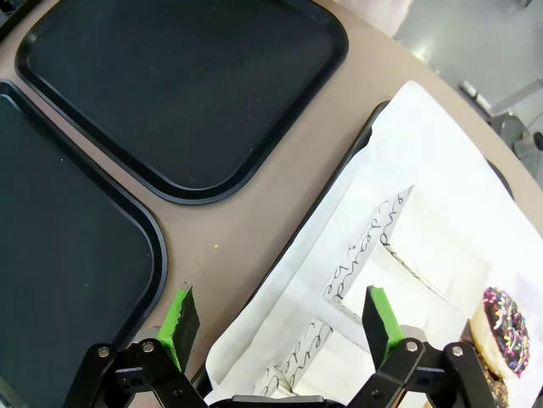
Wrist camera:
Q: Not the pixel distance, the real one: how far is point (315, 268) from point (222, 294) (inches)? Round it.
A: Close to 3 inches.
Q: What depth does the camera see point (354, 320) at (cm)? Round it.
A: Looks like 20 centimeters.
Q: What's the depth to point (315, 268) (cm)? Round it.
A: Maybe 23 centimeters.
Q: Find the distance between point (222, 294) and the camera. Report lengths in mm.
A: Roughly 242 millimeters.
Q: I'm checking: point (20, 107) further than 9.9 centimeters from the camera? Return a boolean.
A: True
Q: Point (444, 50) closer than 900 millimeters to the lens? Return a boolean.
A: False
